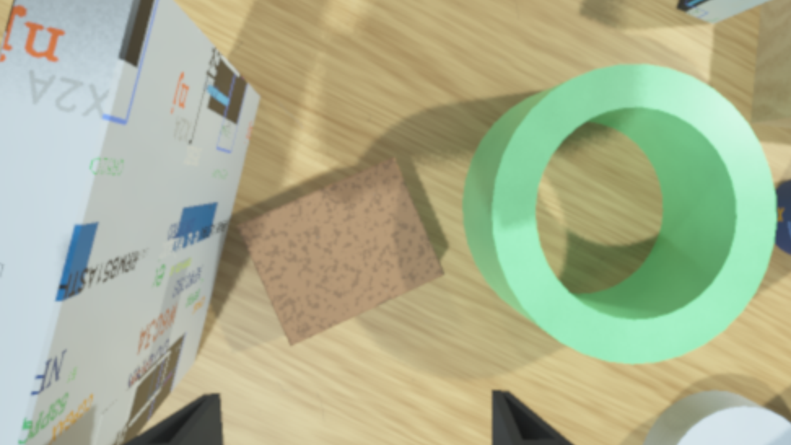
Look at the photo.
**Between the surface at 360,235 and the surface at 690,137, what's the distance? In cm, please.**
13.1

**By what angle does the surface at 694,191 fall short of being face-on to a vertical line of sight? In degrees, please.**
90

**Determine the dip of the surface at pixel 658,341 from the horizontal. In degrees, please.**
0

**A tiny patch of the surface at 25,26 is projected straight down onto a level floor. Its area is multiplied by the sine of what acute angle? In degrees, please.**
90

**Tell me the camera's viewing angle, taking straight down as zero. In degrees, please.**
7

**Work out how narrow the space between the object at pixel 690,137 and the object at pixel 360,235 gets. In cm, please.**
1.6

